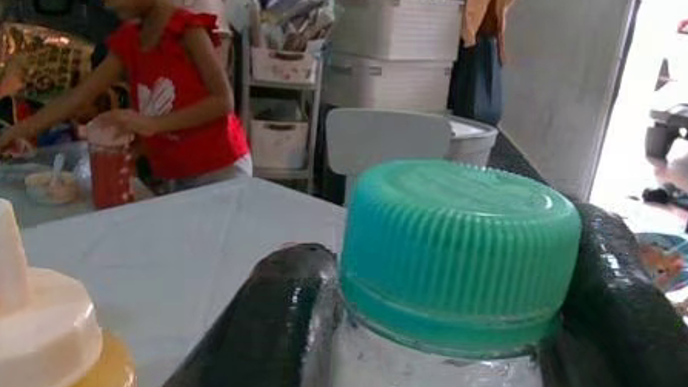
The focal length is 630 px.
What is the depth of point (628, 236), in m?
0.086
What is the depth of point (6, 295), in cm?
12.5
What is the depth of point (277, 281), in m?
0.079
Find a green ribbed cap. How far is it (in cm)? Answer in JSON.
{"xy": [459, 258], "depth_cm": 6.9}
